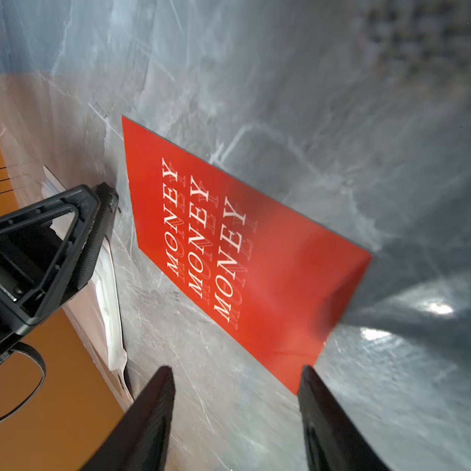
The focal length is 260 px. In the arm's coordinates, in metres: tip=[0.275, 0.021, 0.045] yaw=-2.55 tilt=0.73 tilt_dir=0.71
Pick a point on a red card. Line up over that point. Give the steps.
Red card: pixel (270, 272)
Where the gripper would land: (291, 317)
Error right in the image ≈ -0.012 m
Error up in the image ≈ 0.018 m
Image right, in the arm's axes = (cos(yaw), sin(yaw)) = (cos(-2.55), sin(-2.55)) = (-0.830, -0.558)
Image up, in the arm's axes = (-sin(yaw), cos(yaw)) = (0.558, -0.830)
Move = error right · image right + error up · image up = -0.012 · (-0.830, -0.558) + 0.018 · (0.558, -0.830) = (0.020, -0.008) m
Target = tip + move = (0.275, 0.021) + (0.020, -0.008) = (0.295, 0.013) m
Distance to move = √(0.020² + (-0.008)²) = 0.022 m
Lined up already (within 0.02 m)? 0.022 ≥ 0.02, so no
